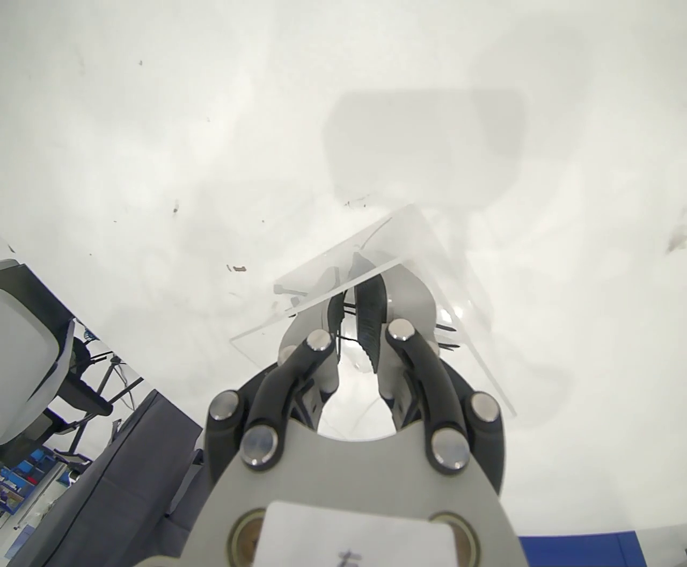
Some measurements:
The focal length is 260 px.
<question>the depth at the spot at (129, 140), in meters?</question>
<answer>0.099 metres.</answer>
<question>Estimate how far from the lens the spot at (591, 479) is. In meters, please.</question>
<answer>0.181 metres.</answer>
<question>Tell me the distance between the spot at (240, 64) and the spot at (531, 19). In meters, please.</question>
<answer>0.083 metres.</answer>
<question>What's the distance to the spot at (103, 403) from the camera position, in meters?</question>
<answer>1.113 metres.</answer>
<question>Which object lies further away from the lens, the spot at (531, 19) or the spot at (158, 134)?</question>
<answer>The spot at (158, 134).</answer>
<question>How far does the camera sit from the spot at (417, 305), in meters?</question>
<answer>0.099 metres.</answer>
